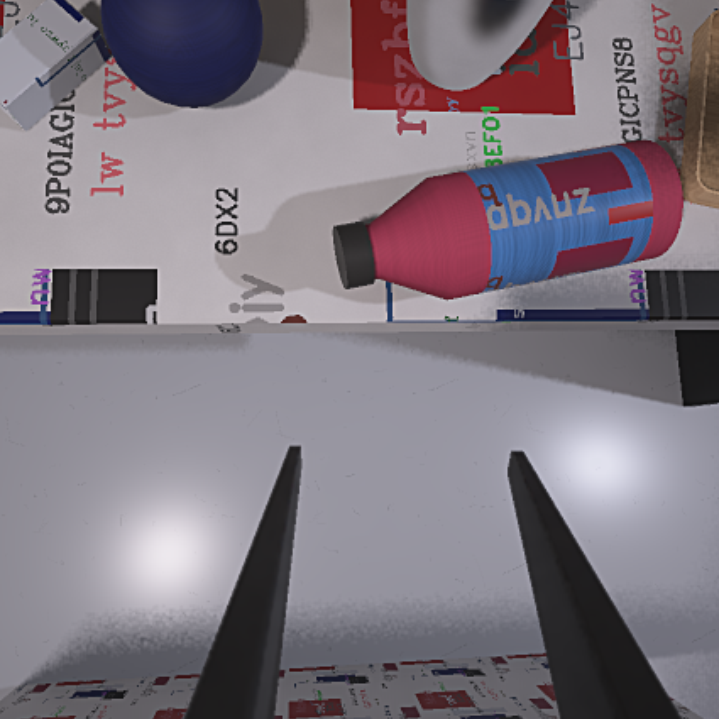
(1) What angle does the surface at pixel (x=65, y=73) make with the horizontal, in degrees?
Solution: 90
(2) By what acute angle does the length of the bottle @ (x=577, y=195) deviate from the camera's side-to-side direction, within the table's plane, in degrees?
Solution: 13
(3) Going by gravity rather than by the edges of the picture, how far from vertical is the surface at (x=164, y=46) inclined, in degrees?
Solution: 40
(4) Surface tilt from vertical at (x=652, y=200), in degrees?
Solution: 72
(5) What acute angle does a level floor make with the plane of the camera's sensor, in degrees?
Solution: 10
